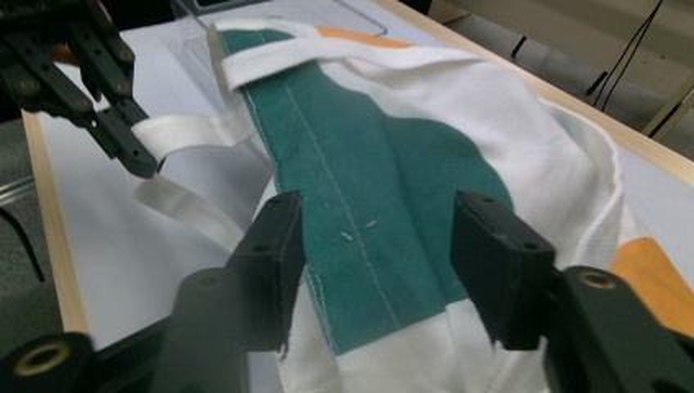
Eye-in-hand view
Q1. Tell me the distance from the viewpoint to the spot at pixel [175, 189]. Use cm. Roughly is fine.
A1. Around 26 cm.

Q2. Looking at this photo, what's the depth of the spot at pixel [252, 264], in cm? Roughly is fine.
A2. Approximately 7 cm.

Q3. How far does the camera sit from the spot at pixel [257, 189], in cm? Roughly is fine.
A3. The depth is 32 cm.

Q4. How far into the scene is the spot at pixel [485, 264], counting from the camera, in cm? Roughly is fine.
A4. That's 8 cm.

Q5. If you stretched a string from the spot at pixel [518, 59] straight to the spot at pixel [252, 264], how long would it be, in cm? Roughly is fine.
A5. My estimate is 212 cm.

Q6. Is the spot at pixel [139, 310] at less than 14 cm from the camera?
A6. no

